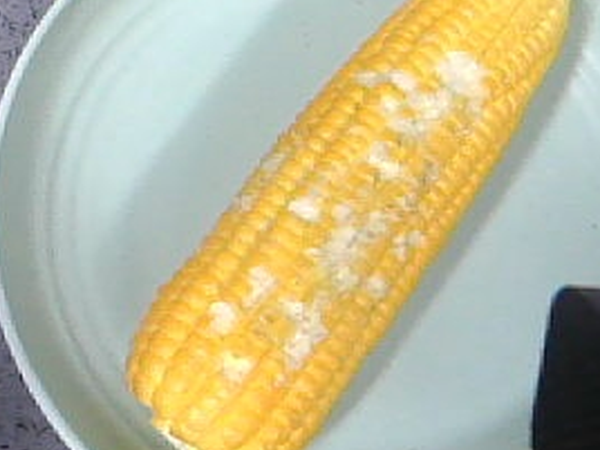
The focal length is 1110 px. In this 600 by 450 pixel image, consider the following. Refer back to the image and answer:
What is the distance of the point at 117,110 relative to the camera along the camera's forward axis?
30.9 centimetres

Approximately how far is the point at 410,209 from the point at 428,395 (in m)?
0.06

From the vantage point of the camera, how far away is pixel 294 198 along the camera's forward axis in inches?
10.25

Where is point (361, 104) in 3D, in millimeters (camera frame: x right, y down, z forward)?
(15, -29, 267)

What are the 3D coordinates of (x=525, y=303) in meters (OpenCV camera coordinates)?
(0.060, 0.020, 0.307)

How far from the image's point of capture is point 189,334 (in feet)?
0.83

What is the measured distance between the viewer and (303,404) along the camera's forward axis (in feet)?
0.84

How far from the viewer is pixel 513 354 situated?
0.30 metres

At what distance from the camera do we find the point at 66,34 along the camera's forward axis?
11.78 inches

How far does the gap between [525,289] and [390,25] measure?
81 millimetres

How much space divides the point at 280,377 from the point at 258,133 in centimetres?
8.4

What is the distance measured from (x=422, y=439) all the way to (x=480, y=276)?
0.05 m

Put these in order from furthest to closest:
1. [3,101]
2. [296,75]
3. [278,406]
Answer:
[296,75] > [3,101] > [278,406]

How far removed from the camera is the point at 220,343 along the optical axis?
9.87 inches

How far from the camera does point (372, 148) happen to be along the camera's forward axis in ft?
0.86

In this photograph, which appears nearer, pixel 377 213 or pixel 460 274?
pixel 377 213

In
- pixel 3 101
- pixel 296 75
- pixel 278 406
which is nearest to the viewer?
pixel 278 406

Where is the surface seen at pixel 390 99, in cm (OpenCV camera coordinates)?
(2.2, -3.0, 26.7)

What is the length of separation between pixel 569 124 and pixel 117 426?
14.8cm

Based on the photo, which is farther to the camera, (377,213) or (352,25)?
(352,25)

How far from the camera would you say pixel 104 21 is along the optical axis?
1.005ft

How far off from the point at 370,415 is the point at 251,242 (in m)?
0.06

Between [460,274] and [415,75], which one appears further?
[460,274]
